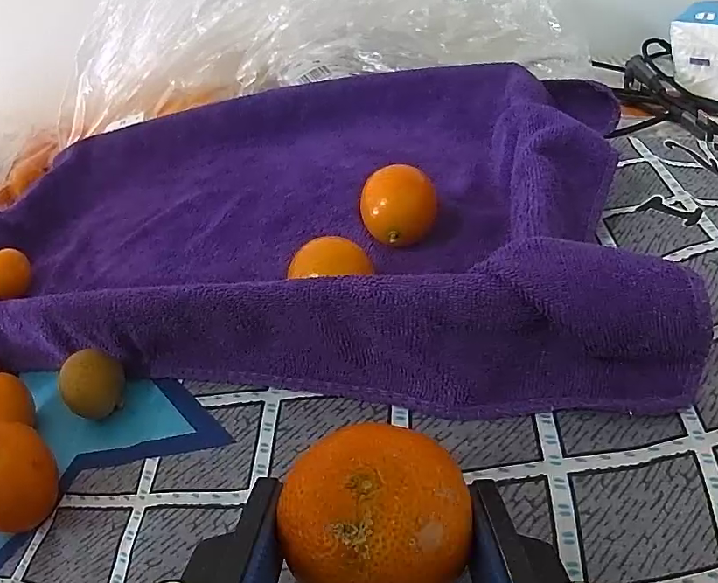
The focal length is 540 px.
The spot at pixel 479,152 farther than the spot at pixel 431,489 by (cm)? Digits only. 17.8
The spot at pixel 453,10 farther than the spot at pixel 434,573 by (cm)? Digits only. 27.6
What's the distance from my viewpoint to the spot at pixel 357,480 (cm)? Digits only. 9.4
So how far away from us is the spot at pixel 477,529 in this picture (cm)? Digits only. 9.2
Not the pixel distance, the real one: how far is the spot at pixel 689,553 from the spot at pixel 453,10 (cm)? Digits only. 38.0
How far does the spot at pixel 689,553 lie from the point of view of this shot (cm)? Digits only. 10.1
